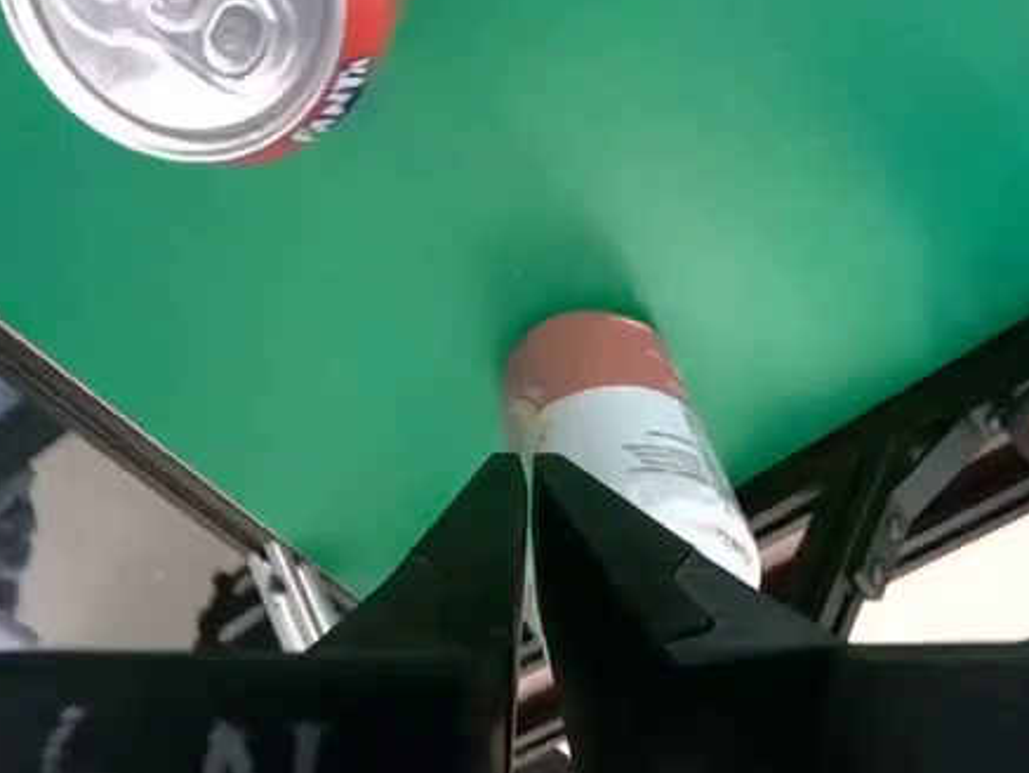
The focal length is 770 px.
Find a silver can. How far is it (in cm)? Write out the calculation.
Position in the image: (206, 45)
Opposite edges: (24, 53), (380, 53)
Size in pixels = 380 − 24 = 356 px
True size ≈ 5.7 cm
Distance = focal length × true size ÷ size in pixels = 770 × 5.7 ÷ 356 = 12.3 cm
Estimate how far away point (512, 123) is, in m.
0.248
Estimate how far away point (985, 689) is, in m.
0.035
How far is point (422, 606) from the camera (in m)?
0.064
